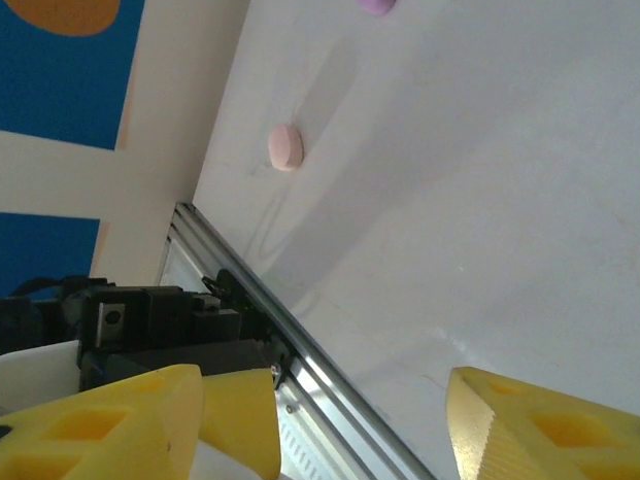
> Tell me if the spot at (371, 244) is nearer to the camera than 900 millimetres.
yes
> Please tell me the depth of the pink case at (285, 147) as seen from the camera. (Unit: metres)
approximately 0.490 metres
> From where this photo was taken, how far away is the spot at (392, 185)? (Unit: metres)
approximately 0.400 metres
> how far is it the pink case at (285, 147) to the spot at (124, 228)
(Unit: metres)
approximately 0.395 metres
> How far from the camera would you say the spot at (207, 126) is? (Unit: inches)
approximately 28.4 inches
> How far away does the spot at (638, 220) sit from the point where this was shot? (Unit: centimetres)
approximately 25.7 centimetres
